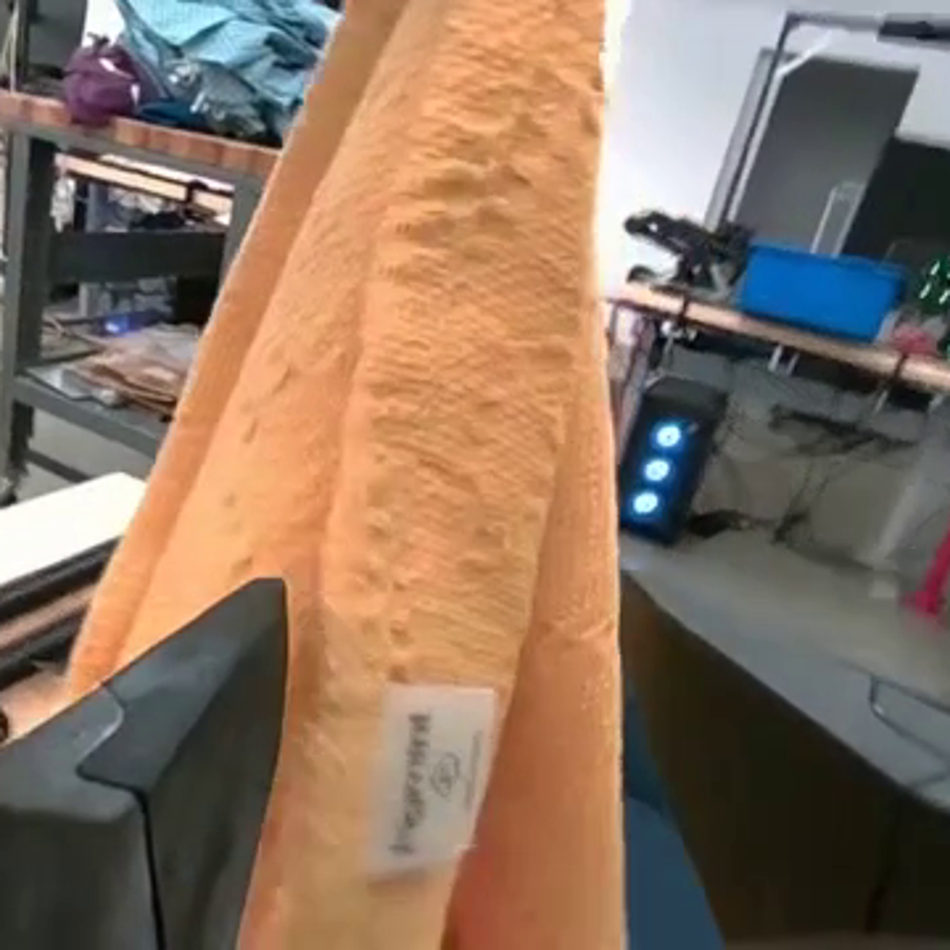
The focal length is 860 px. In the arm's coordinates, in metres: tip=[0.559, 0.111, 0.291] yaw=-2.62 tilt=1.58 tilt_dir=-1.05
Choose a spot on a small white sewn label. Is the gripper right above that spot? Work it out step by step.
Small white sewn label: at (431, 782)
Spot straight below the gripper: (429, 704)
Error right in the image ≈ 0.003 m
Error up in the image ≈ -0.001 m
Image right, in the arm's axes = (cos(yaw), sin(yaw)) = (cos(-2.62), sin(-2.62)) = (-0.867, -0.498)
Image up, in the arm's axes = (-sin(yaw), cos(yaw)) = (0.498, -0.867)
Move = error right × image right + error up × image up = 0.003 × (-0.867, -0.498) + (-0.001) × (0.498, -0.867) = (-0.003, -0.001) m
New position = tip + move = (0.559, 0.111) + (-0.003, -0.001) = (0.556, 0.110) m
Distance to move = √((-0.003)² + (-0.001)²) = 0.003 m
Lined up (within 0.02 m)? 0.003 < 0.02, so yes
